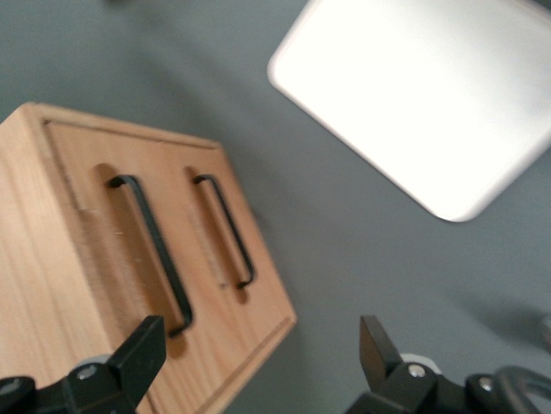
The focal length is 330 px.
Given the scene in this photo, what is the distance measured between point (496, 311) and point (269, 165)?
40.7cm

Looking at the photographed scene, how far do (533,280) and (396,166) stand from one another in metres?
0.238

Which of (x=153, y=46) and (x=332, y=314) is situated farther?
(x=153, y=46)

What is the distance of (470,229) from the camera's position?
0.467 metres

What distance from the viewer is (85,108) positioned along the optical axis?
0.710m

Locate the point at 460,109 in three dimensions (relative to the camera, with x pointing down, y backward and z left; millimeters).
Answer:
(-135, -456, -250)

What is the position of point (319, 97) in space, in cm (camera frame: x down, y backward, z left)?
(-17.5, -52.4, -6.4)

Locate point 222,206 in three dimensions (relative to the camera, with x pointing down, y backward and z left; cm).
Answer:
(-0.1, -47.7, 8.2)

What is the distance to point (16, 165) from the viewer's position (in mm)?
294

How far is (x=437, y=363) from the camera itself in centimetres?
50.0

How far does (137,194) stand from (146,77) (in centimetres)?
40.6

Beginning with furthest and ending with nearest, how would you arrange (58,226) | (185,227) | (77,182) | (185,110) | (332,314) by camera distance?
(185,110), (332,314), (185,227), (77,182), (58,226)

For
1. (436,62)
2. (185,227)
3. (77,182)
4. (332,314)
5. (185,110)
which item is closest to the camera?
(77,182)

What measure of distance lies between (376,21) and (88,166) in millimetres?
435

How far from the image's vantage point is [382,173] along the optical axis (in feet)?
1.655

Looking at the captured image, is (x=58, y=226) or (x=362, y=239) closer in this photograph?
(x=58, y=226)

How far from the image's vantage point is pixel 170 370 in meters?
0.312

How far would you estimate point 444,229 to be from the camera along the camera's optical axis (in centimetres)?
47.9

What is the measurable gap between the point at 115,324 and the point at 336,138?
39.5 cm

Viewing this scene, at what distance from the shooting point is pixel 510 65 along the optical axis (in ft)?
1.415

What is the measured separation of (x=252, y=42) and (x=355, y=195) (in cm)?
30.9

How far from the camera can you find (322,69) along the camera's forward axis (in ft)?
1.701

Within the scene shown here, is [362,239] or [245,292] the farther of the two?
[362,239]
